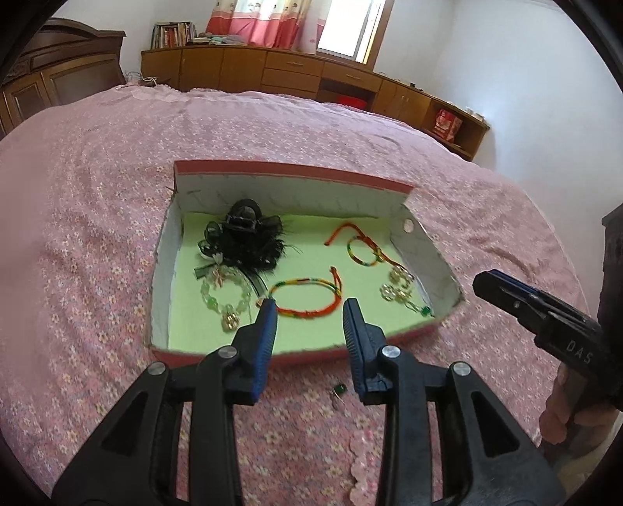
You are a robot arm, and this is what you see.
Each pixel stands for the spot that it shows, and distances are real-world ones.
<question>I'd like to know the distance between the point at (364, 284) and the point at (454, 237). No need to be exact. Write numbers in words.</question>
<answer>Eight inches</answer>
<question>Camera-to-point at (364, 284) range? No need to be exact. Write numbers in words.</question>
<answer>Ten inches</answer>
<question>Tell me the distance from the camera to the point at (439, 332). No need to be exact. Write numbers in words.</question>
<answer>Nine inches</answer>
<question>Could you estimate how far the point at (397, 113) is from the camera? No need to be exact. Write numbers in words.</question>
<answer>Seventy-nine inches</answer>
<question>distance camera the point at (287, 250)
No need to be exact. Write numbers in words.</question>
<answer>Ten inches</answer>
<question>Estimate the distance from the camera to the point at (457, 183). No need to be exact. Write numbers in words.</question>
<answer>Nineteen inches</answer>
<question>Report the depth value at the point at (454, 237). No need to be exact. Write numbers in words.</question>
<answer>Thirteen inches</answer>
